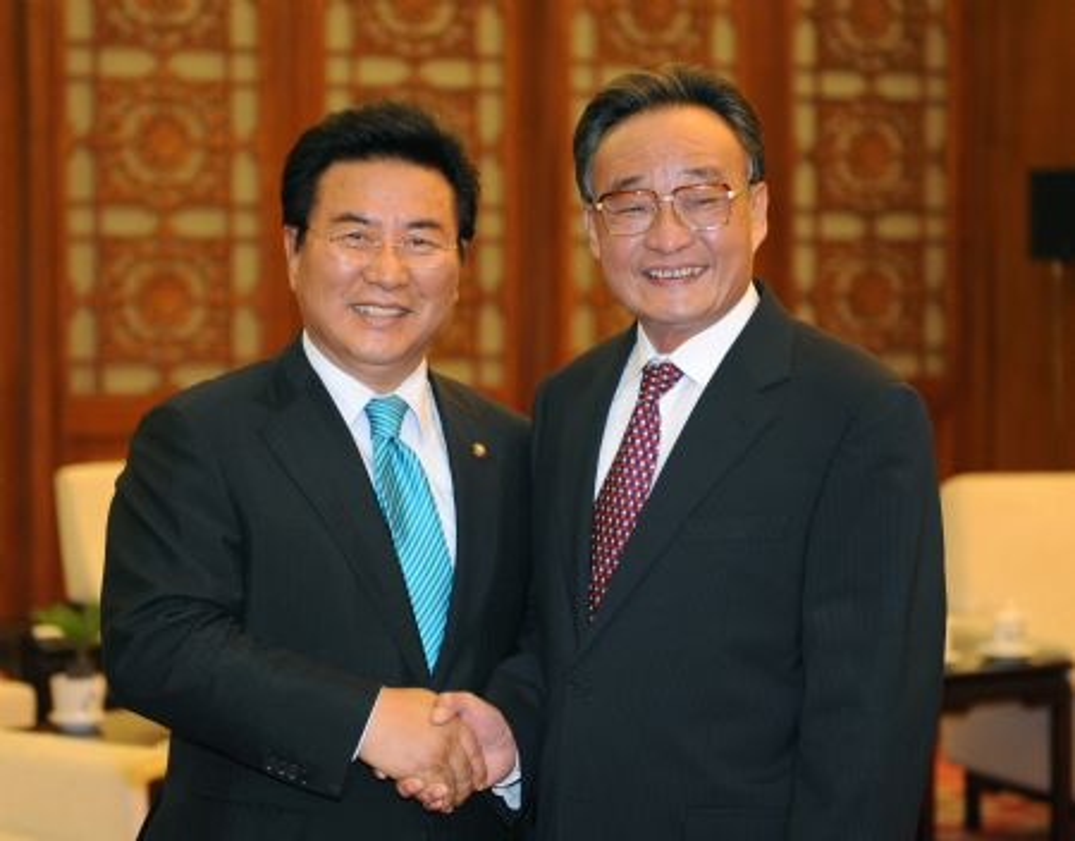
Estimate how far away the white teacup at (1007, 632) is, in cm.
494.5
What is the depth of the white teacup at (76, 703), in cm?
435.2
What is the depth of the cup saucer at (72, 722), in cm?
434.0
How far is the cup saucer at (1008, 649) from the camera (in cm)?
491.0
